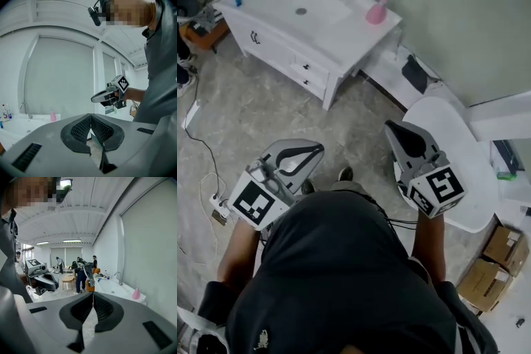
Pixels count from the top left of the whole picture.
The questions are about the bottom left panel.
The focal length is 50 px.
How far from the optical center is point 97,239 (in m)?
3.130

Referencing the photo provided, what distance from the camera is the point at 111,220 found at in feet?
3.927

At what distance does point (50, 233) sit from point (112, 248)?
11.385 ft

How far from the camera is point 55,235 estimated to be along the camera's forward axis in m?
2.749

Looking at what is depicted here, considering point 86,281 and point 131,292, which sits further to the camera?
point 86,281

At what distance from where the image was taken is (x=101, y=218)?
5.037 ft

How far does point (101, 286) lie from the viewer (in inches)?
38.00

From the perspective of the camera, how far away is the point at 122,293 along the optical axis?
66.8cm

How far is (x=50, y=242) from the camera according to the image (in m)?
3.767

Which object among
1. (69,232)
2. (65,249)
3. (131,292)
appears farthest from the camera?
(65,249)

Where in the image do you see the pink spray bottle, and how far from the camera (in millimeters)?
(135, 293), 444 millimeters

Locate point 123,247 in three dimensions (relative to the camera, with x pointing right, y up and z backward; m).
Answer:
(0.828, 0.431, -1.045)

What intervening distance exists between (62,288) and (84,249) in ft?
10.642

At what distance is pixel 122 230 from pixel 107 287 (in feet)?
4.599

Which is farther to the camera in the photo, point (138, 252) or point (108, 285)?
point (108, 285)

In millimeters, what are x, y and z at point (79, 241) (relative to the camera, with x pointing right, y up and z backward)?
(-585, 1561, -3179)

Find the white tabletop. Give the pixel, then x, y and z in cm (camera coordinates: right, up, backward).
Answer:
(121, 291), at (55.3, -44.9, -72.7)

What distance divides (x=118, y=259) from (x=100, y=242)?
1669mm

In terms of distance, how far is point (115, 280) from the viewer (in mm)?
1077
